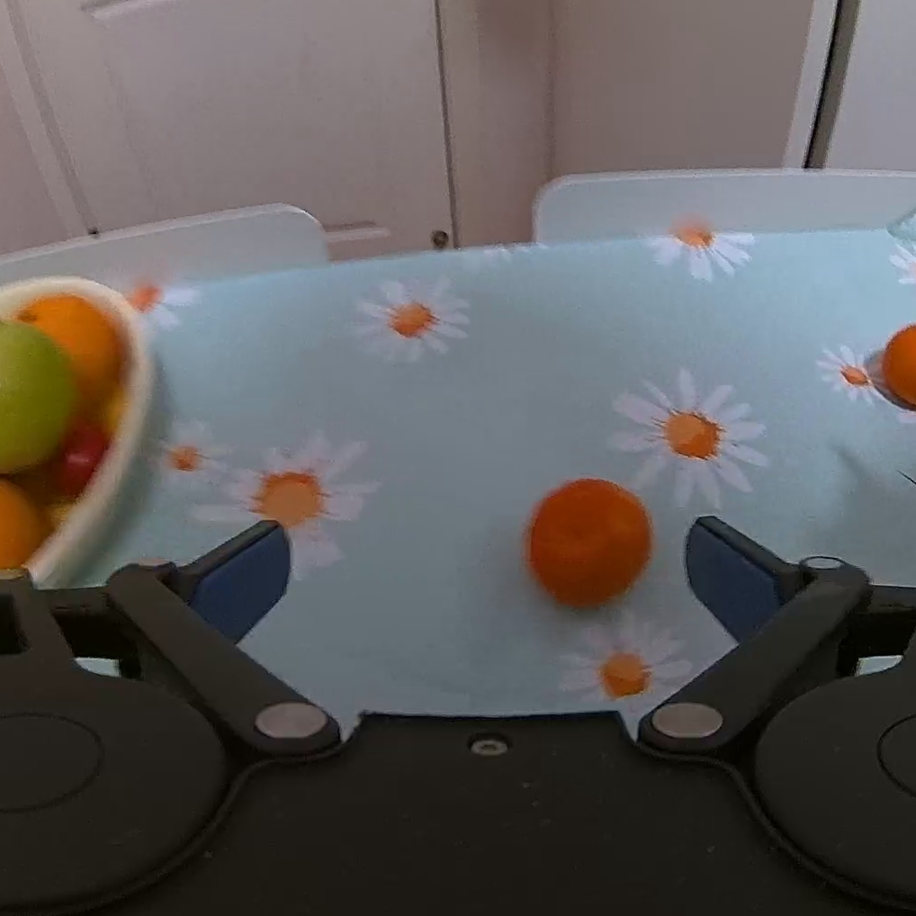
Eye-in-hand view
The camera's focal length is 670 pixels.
<question>If a card slides sideways across the lens and the green apple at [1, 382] is still visible after the orange at [590, 537] is hidden, which side did the card come from, right or left? Answer in JSON.</question>
<answer>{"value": "right"}</answer>
<question>Pushing the green apple in a straight line until it touches the orange at [590, 537]: which way does the green apple travel in the camera's view, left or right? Answer in JSON.</question>
<answer>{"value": "right"}</answer>
<question>In a coordinate system for this image where y increases upward, would the green apple get a higher y value than the orange at [590, 537]? Answer in JSON.</question>
<answer>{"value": "yes"}</answer>
<question>If a loop walks image rows from top to bottom, which of the orange at [590, 537] or the green apple does it hit last? Answer in JSON.</question>
<answer>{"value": "the orange"}</answer>
